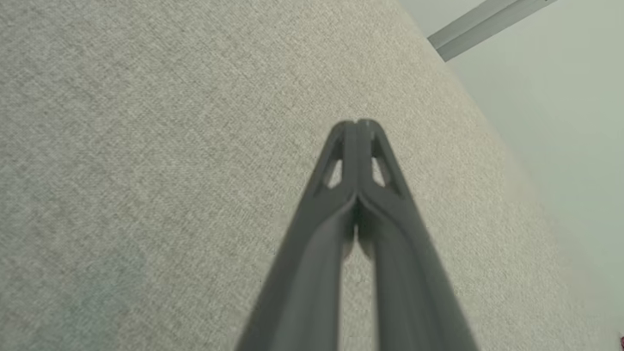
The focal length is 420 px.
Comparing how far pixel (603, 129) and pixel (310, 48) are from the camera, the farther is pixel (603, 129).
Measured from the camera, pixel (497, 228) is 34.6 cm away.
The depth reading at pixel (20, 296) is 13.1 cm.
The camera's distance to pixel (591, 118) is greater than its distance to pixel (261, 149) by 57.4 cm.
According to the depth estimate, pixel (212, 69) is 19.6 cm from the camera.
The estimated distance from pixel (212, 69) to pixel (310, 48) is 7.8 cm.
